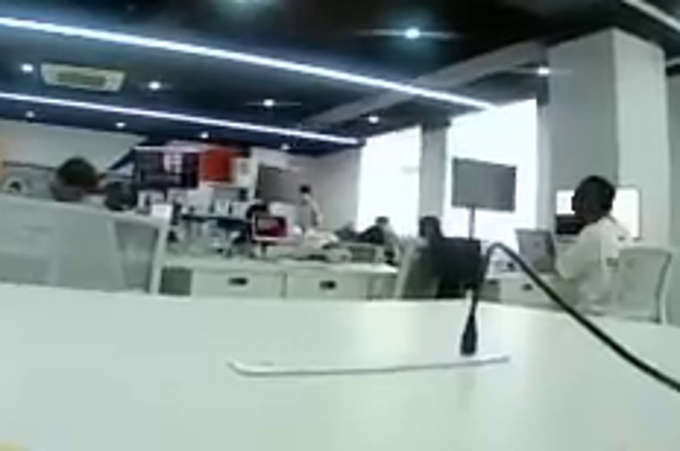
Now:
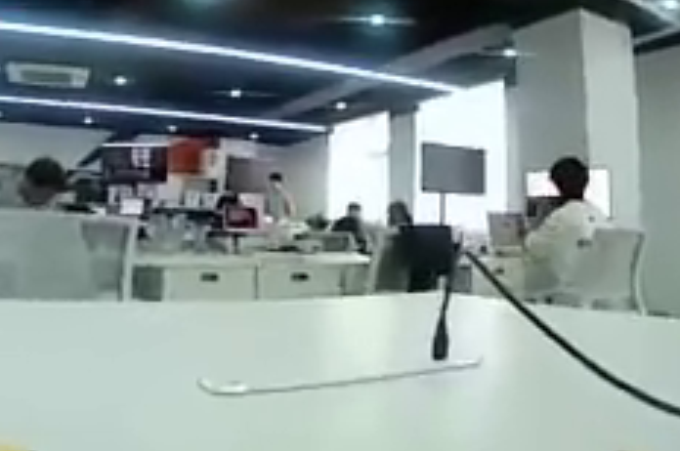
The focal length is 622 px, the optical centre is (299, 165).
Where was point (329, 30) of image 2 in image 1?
[364, 43]
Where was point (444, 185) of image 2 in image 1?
[474, 201]
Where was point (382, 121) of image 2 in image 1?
[414, 136]
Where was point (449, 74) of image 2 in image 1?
[482, 91]
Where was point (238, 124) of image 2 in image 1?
[270, 134]
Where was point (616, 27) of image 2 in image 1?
[650, 47]
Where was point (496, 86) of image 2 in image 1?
[529, 104]
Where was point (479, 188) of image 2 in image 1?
[509, 205]
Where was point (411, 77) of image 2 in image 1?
[444, 92]
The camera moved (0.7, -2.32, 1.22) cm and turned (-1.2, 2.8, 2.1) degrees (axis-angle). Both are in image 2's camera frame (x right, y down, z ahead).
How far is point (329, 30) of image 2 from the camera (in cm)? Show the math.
Same point in image 1: (364, 43)
Lens distortion: small
With the camera's turn undone = (364, 43) rotated by (1.2, -2.8, -2.1) degrees = (329, 28)
Shift in y = 28 - 30 = -2 px, too small to triangulate
Estimated depth ≈ 555.2 cm
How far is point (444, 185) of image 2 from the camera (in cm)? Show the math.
Same point in image 1: (474, 201)
Lens distortion: small
With the camera's turn undone = (474, 201) rotated by (1.2, -2.8, -2.1) degrees = (442, 182)
Shift in y = 182 - 185 = -3 px, too small to triangulate
Estimated depth ≈ 440.6 cm
